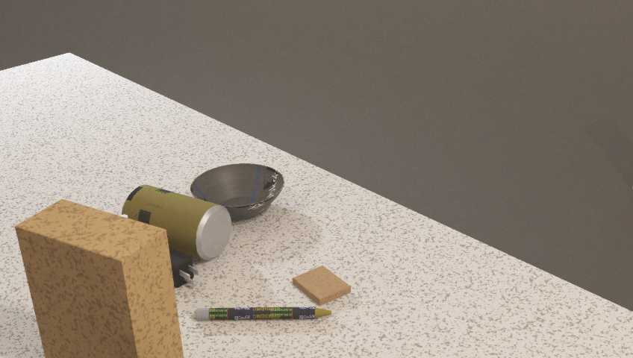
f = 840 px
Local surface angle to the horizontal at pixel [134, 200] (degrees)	35
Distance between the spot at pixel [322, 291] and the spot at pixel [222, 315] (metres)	0.111
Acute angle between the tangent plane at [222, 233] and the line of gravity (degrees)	0
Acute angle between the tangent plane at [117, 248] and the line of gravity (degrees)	90
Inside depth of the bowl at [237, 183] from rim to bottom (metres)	0.035
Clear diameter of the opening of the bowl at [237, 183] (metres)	0.118
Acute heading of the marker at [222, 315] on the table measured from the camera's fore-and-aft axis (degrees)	87
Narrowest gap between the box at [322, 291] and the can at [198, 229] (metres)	0.107
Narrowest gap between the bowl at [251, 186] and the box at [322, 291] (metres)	0.130
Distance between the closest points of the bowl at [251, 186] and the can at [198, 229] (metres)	0.013
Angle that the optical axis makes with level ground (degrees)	27
